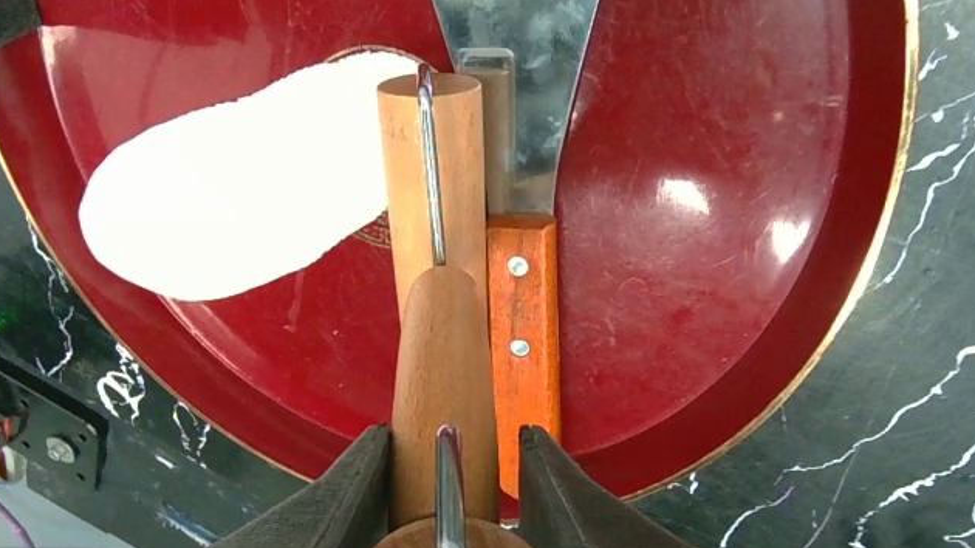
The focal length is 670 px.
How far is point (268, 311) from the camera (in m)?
0.29
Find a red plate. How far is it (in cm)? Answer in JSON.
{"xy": [731, 166], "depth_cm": 19.7}
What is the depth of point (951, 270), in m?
0.20
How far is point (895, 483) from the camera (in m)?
0.24
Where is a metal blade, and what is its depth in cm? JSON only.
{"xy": [525, 13], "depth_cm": 19.3}
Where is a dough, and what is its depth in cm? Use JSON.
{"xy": [243, 186], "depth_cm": 25.1}
